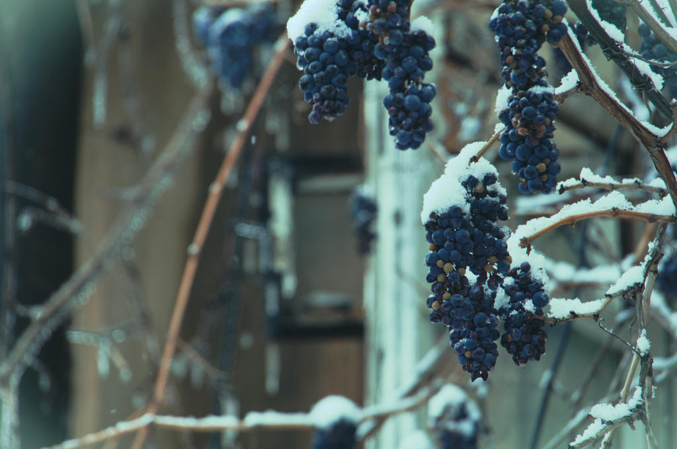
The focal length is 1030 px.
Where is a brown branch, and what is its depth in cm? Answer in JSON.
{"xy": [596, 214], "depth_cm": 85.2}
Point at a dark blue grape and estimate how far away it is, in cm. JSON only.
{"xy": [478, 258], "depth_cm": 80.2}
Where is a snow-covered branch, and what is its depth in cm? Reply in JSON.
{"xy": [610, 184], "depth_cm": 84.7}
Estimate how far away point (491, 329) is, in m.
0.80
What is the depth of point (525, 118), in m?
0.78
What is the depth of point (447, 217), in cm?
80.8
